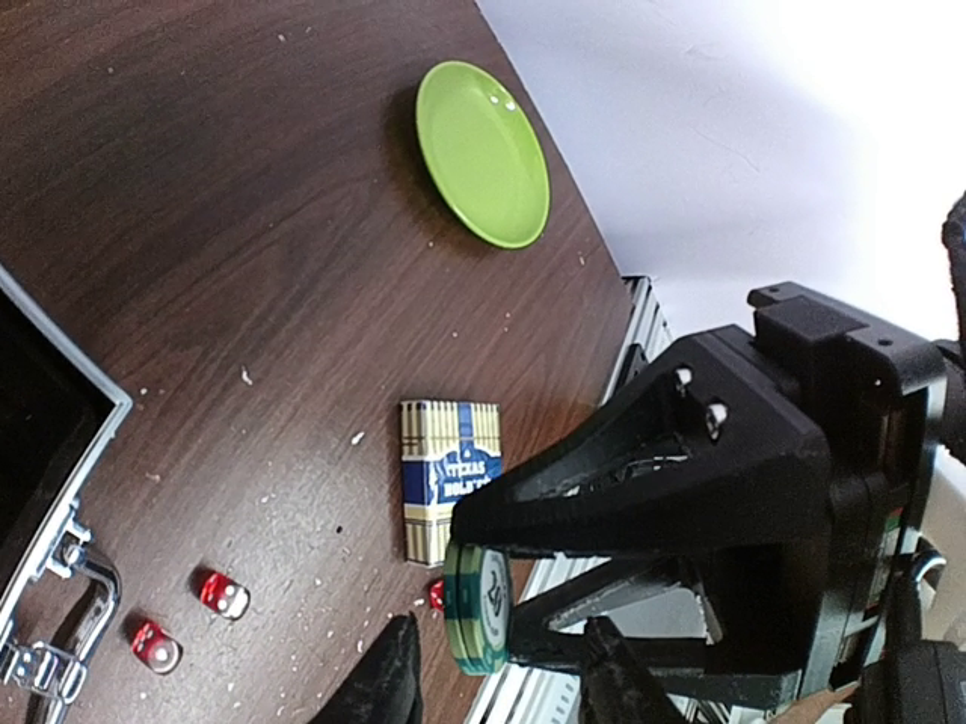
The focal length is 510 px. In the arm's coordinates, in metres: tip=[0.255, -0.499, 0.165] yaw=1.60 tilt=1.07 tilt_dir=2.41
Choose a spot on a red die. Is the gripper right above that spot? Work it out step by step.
Red die: at (159, 652)
Where the gripper would land: (470, 633)
Offset right in the image ≈ -0.032 m
Offset up in the image ≈ -0.037 m
Image right, in the arm's axes = (cos(yaw), sin(yaw)) = (cos(1.60), sin(1.60)) = (-0.029, 1.000)
Image up, in the arm's axes = (-sin(yaw), cos(yaw)) = (-1.000, -0.029)
Move = offset right · image right + offset up · image up = -0.032 · (-0.029, 1.000) + (-0.037) · (-1.000, -0.029) = (0.038, -0.031) m
Target = tip + move = (0.255, -0.499) + (0.038, -0.031) = (0.293, -0.530) m
Distance to move = √(0.038² + (-0.031)²) = 0.049 m
Lined up (within 0.02 m)? 0.049 ≥ 0.02, so no
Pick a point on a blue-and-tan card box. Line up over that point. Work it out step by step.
Blue-and-tan card box: at (450, 438)
Where the gripper would land: (470, 633)
Offset right in the image ≈ 0.120 m, ignoring height (the point only appears left of the landing spot because of the viewpoint)
Offset up in the image ≈ 0.067 m
Image right, in the arm's axes = (cos(yaw), sin(yaw)) = (cos(1.60), sin(1.60)) = (-0.029, 1.000)
Image up, in the arm's axes = (-sin(yaw), cos(yaw)) = (-1.000, -0.029)
Move = offset right · image right + offset up · image up = 0.120 · (-0.029, 1.000) + 0.067 · (-1.000, -0.029) = (-0.070, 0.118) m
Target = tip + move = (0.255, -0.499) + (-0.070, 0.118) = (0.185, -0.381) m
Distance to move = √((-0.070)² + 0.118²) = 0.137 m
Already lined up (within 0.02 m)? 0.137 ≥ 0.02, so no
